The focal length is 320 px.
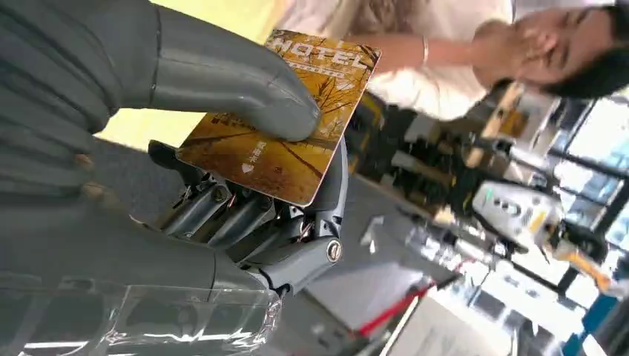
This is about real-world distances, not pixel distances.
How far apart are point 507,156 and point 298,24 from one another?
153.9 cm

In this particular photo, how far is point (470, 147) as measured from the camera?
6.519ft

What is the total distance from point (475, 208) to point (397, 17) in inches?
50.77

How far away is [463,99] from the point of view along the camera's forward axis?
0.805 meters

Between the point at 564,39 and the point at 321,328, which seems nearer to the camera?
the point at 564,39

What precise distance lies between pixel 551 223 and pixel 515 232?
17.0cm

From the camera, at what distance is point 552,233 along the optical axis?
1.607 metres

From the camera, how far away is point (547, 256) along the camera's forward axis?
1.622 metres

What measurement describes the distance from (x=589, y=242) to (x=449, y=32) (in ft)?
4.928

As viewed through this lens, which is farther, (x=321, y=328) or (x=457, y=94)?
(x=321, y=328)

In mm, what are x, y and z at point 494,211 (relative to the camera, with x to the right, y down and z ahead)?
(973, 171, 1730)

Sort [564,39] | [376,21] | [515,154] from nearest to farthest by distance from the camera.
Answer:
[564,39] < [376,21] < [515,154]

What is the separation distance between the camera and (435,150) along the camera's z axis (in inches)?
82.82

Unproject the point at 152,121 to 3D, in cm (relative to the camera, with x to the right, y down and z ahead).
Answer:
(-25.7, -9.3, 50.5)

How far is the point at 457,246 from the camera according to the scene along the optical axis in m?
1.891

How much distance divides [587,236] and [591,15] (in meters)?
1.492

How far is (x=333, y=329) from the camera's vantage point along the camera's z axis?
47.87 inches

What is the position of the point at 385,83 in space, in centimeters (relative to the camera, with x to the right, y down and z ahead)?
(16.6, -22.9, 75.6)

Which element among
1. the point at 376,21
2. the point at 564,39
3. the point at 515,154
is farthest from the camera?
the point at 515,154

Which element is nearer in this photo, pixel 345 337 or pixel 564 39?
pixel 564 39

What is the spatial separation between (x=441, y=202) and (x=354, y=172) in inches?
33.80

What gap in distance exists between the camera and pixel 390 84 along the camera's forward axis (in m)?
0.758

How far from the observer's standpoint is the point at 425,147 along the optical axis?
85.13 inches
